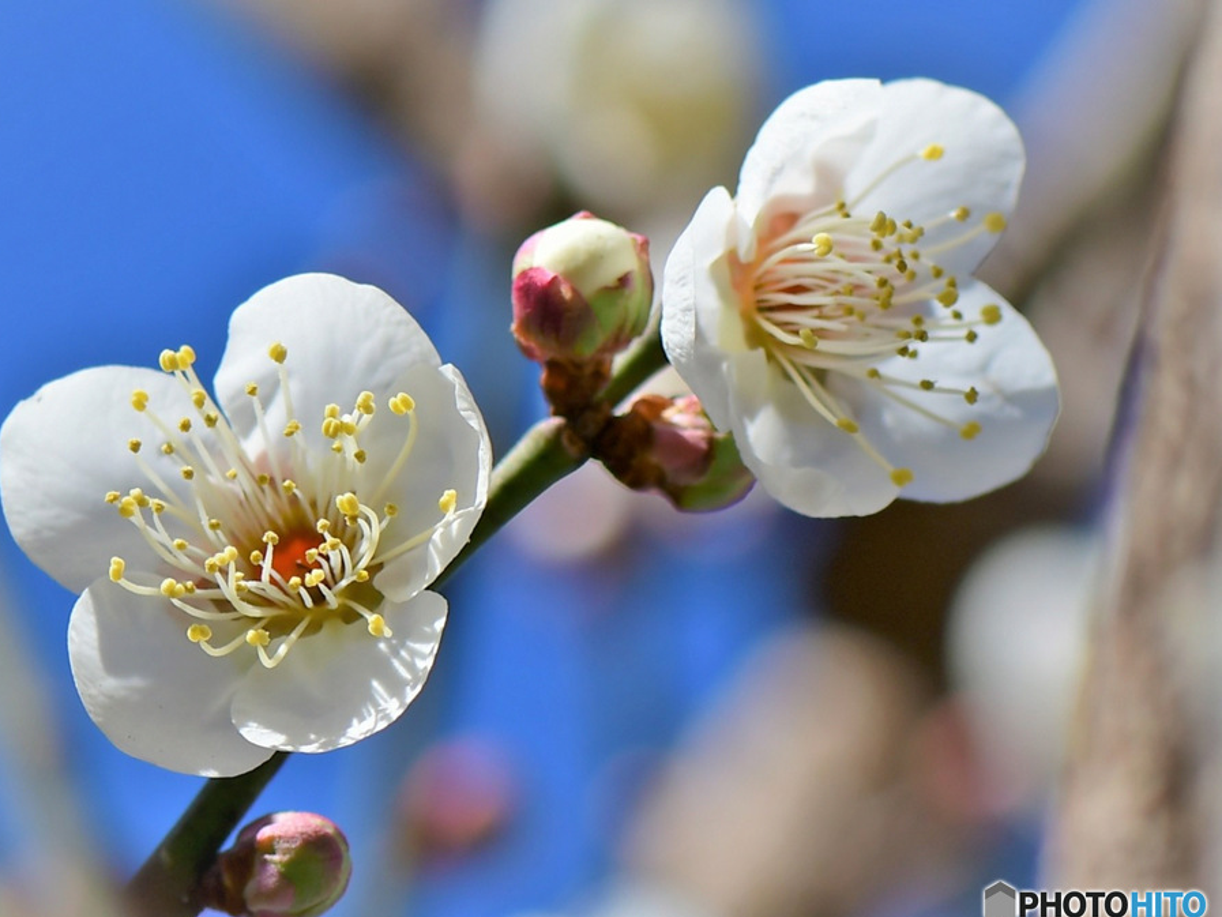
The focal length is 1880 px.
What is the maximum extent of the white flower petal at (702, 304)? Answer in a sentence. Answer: Based on the photo, the length of the white flower petal at (702, 304) is estimated at 11 millimeters.
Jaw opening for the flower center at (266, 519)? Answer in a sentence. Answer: Width-wise, the flower center at (266, 519) comes in at 16 millimeters.
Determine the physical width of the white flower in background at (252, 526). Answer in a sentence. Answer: To fit around the white flower in background at (252, 526), the fingers should spread 24 millimeters.
